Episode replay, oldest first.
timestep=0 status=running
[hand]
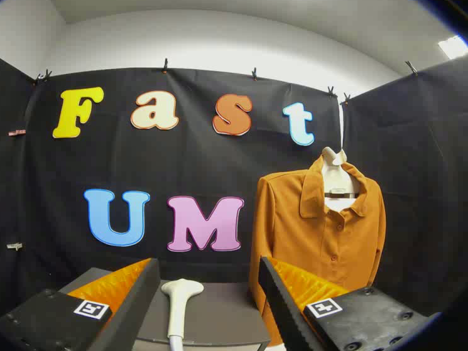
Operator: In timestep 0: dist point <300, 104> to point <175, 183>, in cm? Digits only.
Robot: 87.7
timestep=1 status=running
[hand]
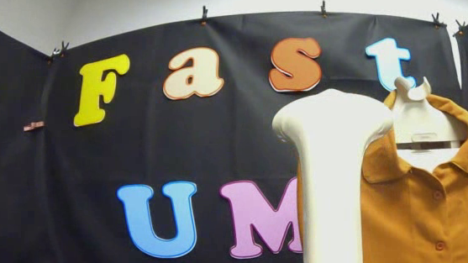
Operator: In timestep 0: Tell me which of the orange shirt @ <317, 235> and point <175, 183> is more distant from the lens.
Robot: point <175, 183>
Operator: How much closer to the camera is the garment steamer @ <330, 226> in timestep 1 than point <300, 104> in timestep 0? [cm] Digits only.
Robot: 100.3
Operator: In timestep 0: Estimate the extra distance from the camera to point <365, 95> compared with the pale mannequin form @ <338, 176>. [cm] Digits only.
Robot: 52.9
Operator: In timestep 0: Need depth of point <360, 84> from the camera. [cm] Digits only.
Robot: 135.9
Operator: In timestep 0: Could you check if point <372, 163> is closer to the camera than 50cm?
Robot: Nope
